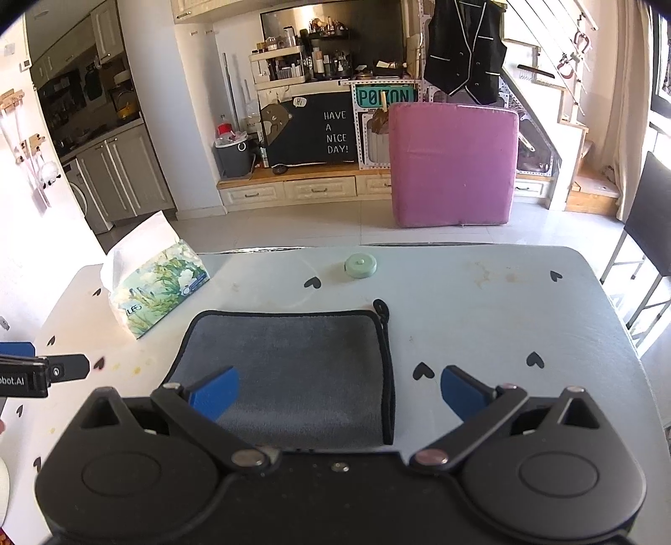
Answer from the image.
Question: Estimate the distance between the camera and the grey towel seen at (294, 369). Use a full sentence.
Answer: Along the camera's viewing axis, the grey towel seen at (294, 369) is 37.5 cm out.

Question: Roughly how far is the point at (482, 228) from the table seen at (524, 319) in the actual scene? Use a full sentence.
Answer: The estimated distance from the table seen at (524, 319) to the point at (482, 228) is 154.3 cm.

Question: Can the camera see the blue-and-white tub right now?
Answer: No

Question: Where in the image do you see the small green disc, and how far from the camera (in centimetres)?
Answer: (361, 266), 49.5 cm

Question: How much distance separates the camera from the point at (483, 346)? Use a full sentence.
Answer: Looking through the camera, the point at (483, 346) is about 38.0 cm away.

